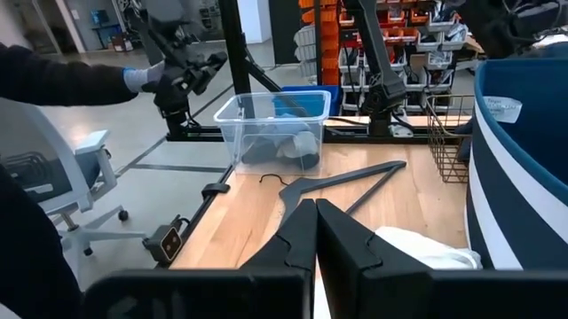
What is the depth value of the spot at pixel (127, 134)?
The depth is 339.6 cm.
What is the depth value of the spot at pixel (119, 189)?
The depth is 234.9 cm.
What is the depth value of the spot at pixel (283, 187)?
The depth is 64.1 cm.
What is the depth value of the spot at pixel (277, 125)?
The depth is 60.4 cm.
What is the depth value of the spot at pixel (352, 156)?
The depth is 73.3 cm.
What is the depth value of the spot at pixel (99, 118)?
The depth is 399.0 cm.
